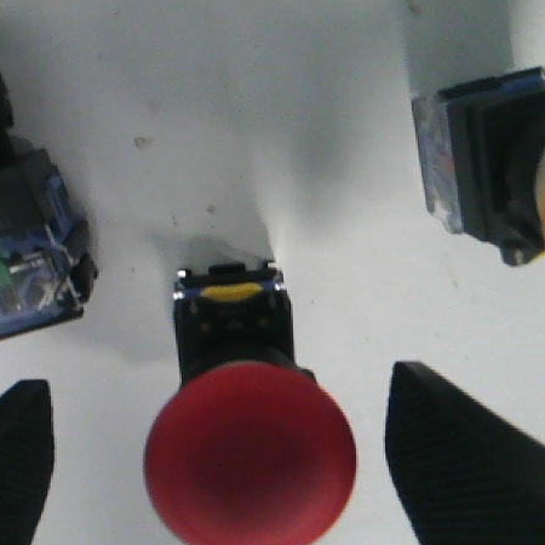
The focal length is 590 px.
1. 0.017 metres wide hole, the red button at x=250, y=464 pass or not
no
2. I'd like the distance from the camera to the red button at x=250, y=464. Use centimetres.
10.3
